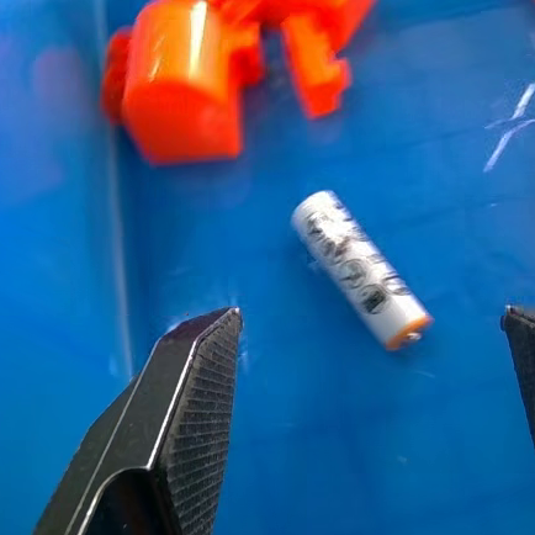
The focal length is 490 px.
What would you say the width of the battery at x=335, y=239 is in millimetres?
15
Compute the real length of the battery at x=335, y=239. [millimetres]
50
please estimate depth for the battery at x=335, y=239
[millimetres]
133
